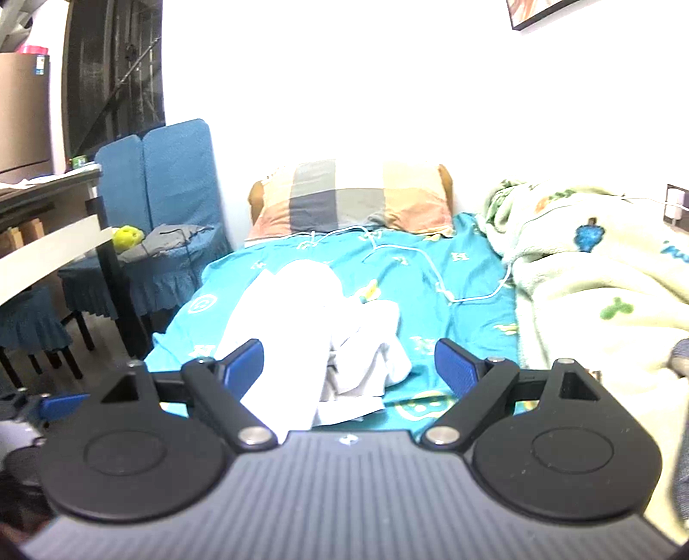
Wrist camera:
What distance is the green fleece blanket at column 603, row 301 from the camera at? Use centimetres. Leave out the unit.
27.5
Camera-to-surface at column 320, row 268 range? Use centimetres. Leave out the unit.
74.3
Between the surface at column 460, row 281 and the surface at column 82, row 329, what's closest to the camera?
surface at column 460, row 281
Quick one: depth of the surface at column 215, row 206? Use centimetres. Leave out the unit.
140.5
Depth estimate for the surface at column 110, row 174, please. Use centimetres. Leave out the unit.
123.3
